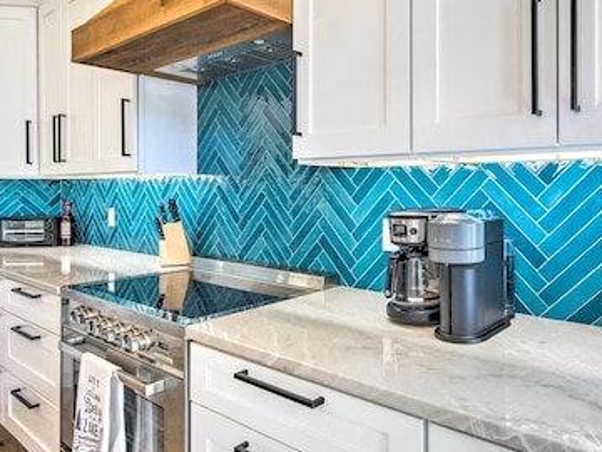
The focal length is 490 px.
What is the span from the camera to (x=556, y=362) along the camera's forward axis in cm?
105

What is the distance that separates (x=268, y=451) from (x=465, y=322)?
560 mm

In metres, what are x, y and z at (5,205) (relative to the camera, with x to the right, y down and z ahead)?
(-1.97, -0.16, 3.43)

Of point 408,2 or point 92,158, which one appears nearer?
point 408,2

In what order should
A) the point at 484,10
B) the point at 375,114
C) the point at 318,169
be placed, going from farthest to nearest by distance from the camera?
the point at 318,169
the point at 375,114
the point at 484,10

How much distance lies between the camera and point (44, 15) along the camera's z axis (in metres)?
2.84

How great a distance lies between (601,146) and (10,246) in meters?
3.44

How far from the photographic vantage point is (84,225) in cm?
344

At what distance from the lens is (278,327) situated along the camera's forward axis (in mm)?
1380

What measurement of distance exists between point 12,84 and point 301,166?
208 centimetres

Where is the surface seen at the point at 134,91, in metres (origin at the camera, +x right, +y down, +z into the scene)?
(-0.76, -0.63, 2.26)

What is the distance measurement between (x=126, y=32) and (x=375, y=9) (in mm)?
904

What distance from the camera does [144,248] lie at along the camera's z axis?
2.91 meters

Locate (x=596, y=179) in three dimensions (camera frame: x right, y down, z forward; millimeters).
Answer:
(798, -125, 1259)

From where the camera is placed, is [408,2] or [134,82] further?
[134,82]

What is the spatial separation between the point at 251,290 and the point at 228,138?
2.55 feet

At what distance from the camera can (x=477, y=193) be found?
4.91 ft

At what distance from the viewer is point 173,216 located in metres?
2.45

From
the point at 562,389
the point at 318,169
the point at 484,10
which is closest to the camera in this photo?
the point at 562,389

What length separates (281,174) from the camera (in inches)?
81.8

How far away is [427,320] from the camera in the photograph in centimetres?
132

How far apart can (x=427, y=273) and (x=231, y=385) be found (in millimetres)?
598

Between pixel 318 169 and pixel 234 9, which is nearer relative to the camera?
pixel 234 9
